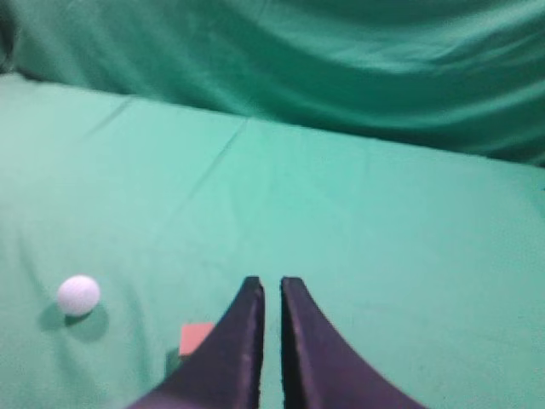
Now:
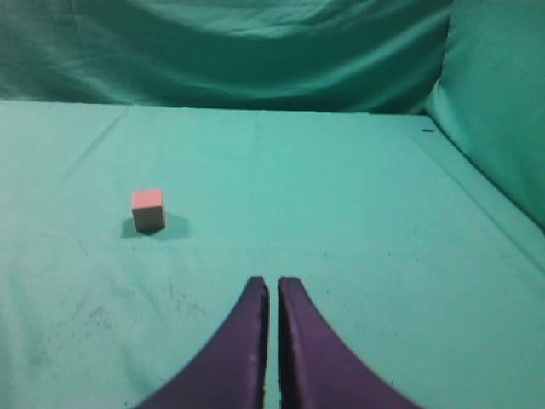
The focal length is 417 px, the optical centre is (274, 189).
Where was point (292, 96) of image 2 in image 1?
[404, 128]
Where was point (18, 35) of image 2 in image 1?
[159, 45]
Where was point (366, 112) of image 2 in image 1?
[482, 155]
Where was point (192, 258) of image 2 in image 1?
hidden
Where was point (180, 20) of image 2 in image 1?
[305, 48]
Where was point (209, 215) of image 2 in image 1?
[310, 258]
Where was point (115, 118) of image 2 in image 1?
[233, 130]
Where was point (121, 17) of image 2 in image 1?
[251, 40]
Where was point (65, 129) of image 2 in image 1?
[191, 138]
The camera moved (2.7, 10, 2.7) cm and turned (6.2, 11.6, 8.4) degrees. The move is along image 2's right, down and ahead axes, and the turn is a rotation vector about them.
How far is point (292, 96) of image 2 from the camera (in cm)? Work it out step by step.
In image 1: (404, 128)
Lens distortion: small
Corrected for the turn = (404, 128) rotated by (-6.2, -11.6, -8.4) degrees = (309, 164)
Shift in y = 164 - 96 = 68 px
Pixels from centre = 164 - 189 = -25 px
Depth = (focal length * move down - pixels from centre * move ahead) / shift = (417 * 10 - (-25) * 2.7) / 68 = (4170 - (-67.5)) / 68 = 4237.5 / 68 = 62.3 cm
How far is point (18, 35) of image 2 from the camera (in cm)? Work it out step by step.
In image 1: (159, 45)
Lens distortion: small
Corrected for the turn = (159, 45) rotated by (-6.2, -11.6, -8.4) degrees = (48, 109)
Shift in y = 109 - 35 = 74 px
Pixels from centre = 109 - 189 = -80 px
Depth = (focal length * move down - pixels from centre * move ahead) / shift = (417 * 10 - (-80) * 2.7) / 74 = (4170 - (-216)) / 74 = 4386 / 74 = 59.3 cm
